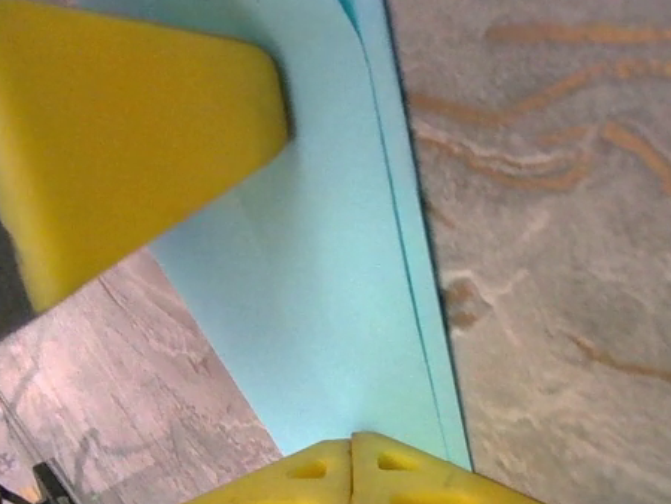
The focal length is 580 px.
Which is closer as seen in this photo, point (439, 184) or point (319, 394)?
point (439, 184)

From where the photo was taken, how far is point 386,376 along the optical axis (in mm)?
84

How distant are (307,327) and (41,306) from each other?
4.2 cm

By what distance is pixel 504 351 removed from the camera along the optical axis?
6.6cm

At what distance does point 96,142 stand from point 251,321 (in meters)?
0.054

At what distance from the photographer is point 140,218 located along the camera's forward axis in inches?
2.76

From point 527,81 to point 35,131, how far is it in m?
0.051

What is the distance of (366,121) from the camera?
71mm

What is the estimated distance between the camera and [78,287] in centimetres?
6.7

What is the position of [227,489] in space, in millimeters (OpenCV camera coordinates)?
(-14, 31, 75)

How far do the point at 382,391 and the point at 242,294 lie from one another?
0.037 meters

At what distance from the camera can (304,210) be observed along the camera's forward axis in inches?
3.41

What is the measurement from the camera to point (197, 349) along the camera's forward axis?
14.0 centimetres

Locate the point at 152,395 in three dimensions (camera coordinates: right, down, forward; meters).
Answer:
(-0.056, 0.045, 0.181)

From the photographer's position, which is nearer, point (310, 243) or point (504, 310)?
point (504, 310)

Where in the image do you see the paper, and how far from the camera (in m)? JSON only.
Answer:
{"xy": [315, 276], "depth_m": 0.090}

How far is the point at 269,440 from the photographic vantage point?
0.406 feet

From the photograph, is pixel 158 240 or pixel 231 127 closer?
pixel 231 127
